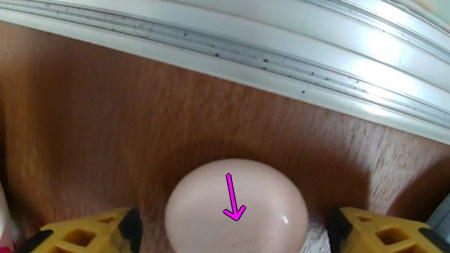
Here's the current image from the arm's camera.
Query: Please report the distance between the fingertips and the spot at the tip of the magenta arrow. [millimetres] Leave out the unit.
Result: 22
